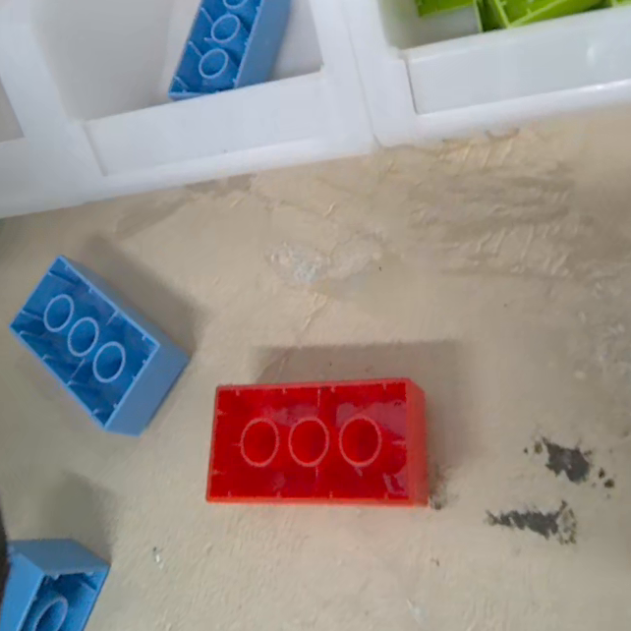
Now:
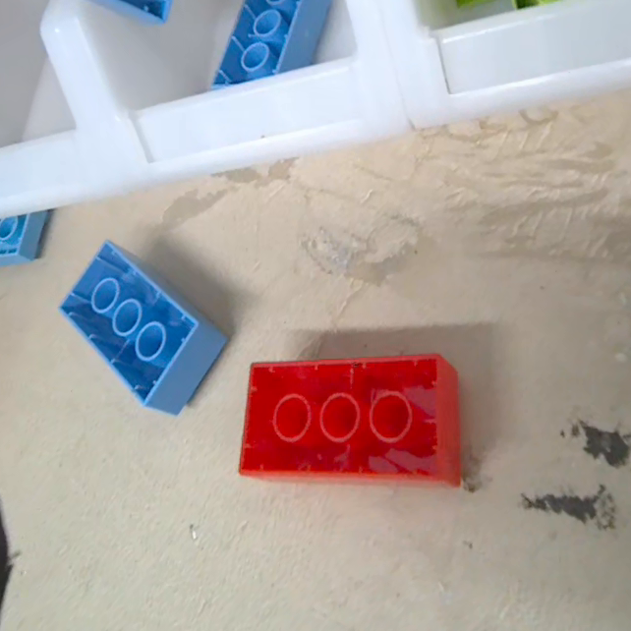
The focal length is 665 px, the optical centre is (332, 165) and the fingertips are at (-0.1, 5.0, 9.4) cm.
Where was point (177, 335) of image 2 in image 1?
[138, 356]
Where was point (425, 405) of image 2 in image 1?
[393, 427]
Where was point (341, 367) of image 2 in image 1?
[309, 390]
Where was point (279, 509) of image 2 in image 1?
[245, 530]
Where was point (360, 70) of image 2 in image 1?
[327, 87]
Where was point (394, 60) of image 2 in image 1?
[362, 79]
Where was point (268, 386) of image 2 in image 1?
[235, 410]
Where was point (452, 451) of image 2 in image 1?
[420, 472]
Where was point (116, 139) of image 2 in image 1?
[67, 149]
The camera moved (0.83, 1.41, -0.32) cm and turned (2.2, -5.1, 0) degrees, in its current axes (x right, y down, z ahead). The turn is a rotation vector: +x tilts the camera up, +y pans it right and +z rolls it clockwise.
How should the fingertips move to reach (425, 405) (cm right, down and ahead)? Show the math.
Match in image 1: (393, 427)
Lens distortion: small
With the camera's turn undone = (393, 427) rotated by (-2.2, 5.1, 0) degrees = (455, 460)
Parallax in y = 460 − 405 = 55 px
Pixels from centre = 460 − 165 = 295 px
Depth = (focal length × move down − pixels from centre × move ahead) ÷ parallax = (665 × 1.41 − 295 × (-0.32)) ÷ 55 = (937.65 − (-94.4)) ÷ 55 = 1032.05 ÷ 55 = 18.8 cm
Right of the camera ≈ 2.6 cm
Down from the camera ≈ 6.3 cm
From the fingertips = (right, down, depth) − fingertips = (2.6, 6.3, 18.8) − (-0.1, 5.0, 9.4) = (2.7, 1.3, 9.4) cm
Between the fingers? no
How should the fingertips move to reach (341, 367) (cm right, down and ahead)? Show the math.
Match in image 1: (309, 390)
Lens distortion: small
With the camera's turn undone = (309, 390) rotated by (-2.2, 5.1, 0) degrees = (368, 419)
Parallax in y = 419 − 367 = 52 px
Pixels from centre = 419 − 165 = 254 px
Depth = (focal length × move down − pixels from centre × move ahead) ÷ parallax = (665 × 1.41 − 254 × (-0.32)) ÷ 52 = (937.65 − (-81.28)) ÷ 52 = 1018.93 ÷ 52 = 19.6 cm
Right of the camera ≈ 0.3 cm
Down from the camera ≈ 5.6 cm
From the fingertips = (right, down, depth) − fingertips = (0.3, 5.6, 19.6) − (-0.1, 5.0, 9.4) = (0.4, 0.6, 10.2) cm
Between the fingers? no
